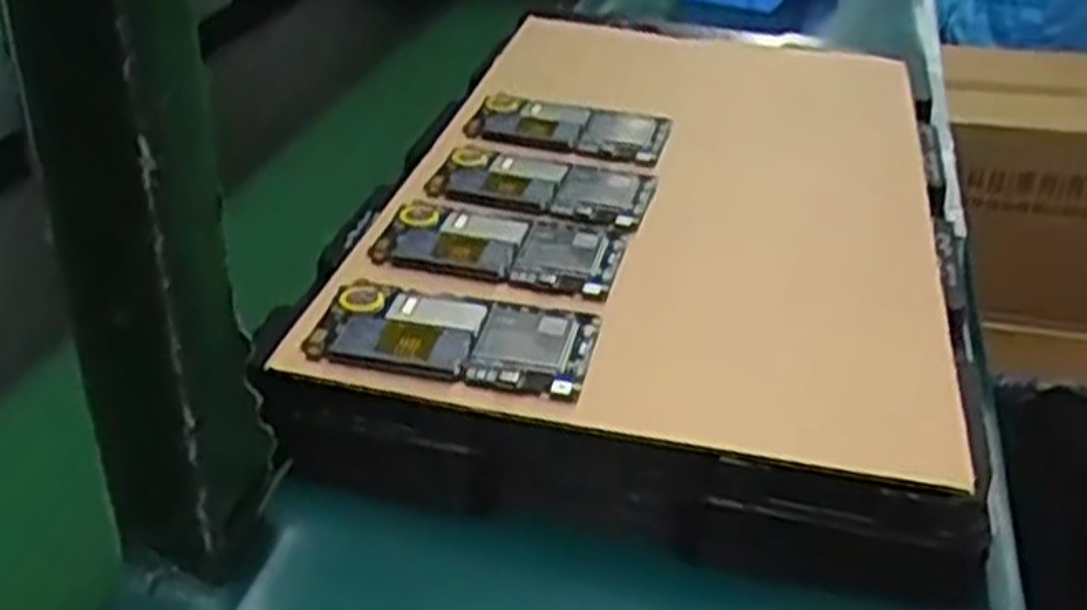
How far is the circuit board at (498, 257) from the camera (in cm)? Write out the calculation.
Opposite edges: (387, 228), (617, 267)
Actual size ≈ 12.0 cm
Apparent size = √((617 − 387)² + (267 − 228)²) = 233 px
Focal length ≈ 1120 px
Depth = focal length × actual size / apparent size = 1120 × 12.0 / 233 = 57.7 cm
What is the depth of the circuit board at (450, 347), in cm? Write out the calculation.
Opposite edges: (314, 329), (588, 368)
Actual size ≈ 12.4 cm
Apparent size = √((588 − 314)² + (368 − 329)²) = 277 px
Depth = focal length × actual size / apparent size = 1120 × 12.4 / 277 = 50.1 cm
